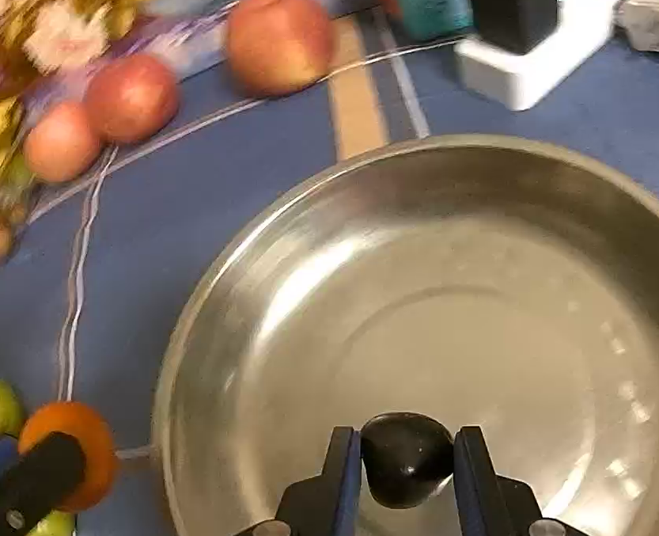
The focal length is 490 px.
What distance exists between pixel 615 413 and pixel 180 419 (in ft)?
0.571

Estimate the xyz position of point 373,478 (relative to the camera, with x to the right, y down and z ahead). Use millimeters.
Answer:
(10, 54, 116)

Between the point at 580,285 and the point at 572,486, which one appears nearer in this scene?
the point at 572,486

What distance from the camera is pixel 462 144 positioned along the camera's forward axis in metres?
0.204

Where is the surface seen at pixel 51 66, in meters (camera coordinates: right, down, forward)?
(-0.257, -0.185, 0.362)

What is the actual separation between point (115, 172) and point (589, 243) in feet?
1.079

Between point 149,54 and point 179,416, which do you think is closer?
point 179,416

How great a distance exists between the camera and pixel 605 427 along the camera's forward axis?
15.3cm

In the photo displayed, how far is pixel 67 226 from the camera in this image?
340mm

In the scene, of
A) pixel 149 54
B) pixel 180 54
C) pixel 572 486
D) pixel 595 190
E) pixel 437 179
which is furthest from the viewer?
pixel 180 54

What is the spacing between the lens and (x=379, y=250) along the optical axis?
227mm

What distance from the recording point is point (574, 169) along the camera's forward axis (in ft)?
0.593

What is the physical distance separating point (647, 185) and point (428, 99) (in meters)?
0.135

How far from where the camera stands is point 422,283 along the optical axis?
21.2cm

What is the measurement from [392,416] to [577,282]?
4.38 inches

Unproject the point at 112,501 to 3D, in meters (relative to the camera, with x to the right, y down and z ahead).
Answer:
(-0.116, 0.114, 0.210)

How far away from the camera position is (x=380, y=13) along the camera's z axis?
0.349 metres

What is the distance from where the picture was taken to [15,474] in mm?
106

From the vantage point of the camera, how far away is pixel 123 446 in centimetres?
22.4

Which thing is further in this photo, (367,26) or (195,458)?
(367,26)

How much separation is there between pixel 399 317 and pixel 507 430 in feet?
0.222

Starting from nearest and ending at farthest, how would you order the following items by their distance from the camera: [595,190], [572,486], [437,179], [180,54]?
1. [572,486]
2. [595,190]
3. [437,179]
4. [180,54]

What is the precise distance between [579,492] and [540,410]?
0.036m
